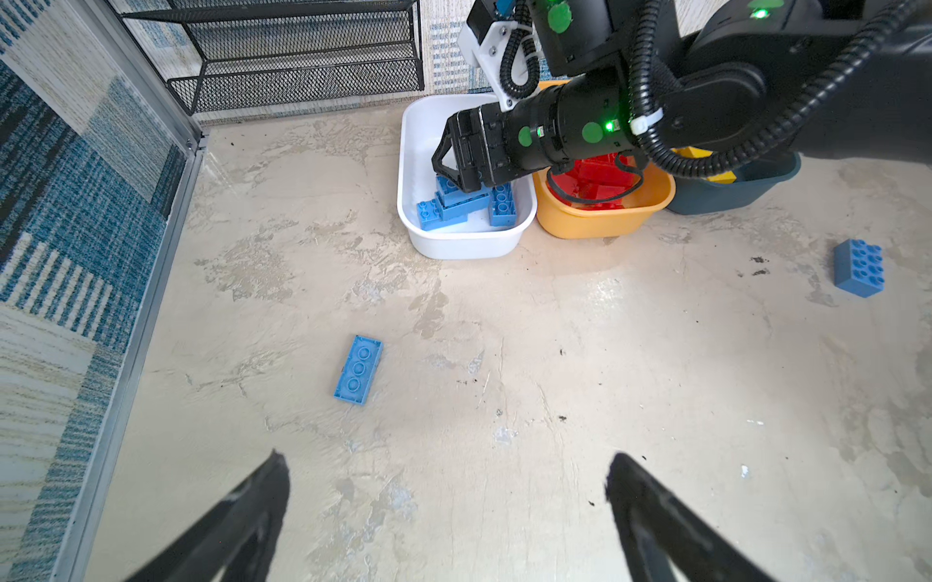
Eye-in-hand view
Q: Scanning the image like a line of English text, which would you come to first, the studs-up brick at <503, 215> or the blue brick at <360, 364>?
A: The blue brick
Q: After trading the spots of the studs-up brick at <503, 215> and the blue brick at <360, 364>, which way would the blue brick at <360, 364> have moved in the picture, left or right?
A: Right
